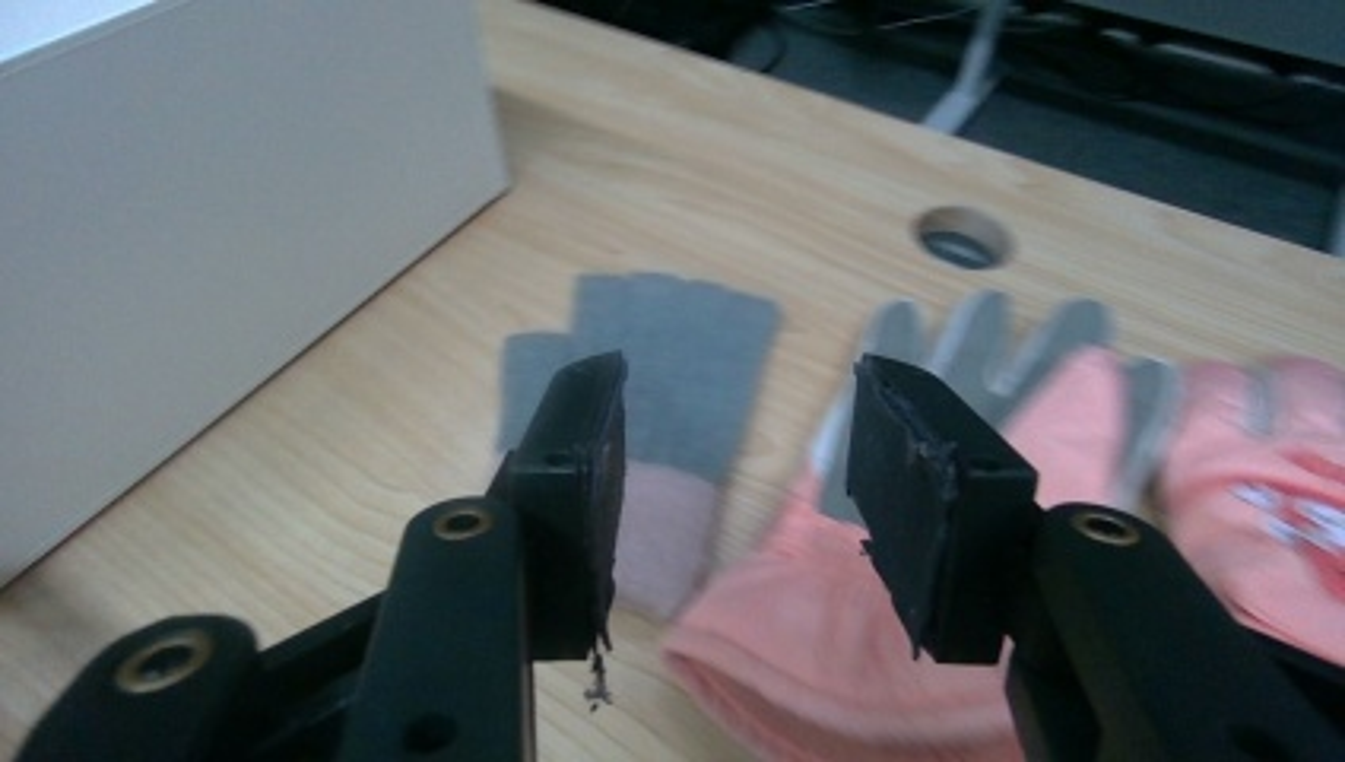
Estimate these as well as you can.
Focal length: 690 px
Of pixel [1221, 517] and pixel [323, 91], pixel [323, 91] is higher.
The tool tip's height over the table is 0.140m.
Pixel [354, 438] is 0.000m above the table.
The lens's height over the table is 0.233m.
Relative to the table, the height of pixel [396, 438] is 0.000m.
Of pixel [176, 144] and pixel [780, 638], pixel [780, 638] is lower.
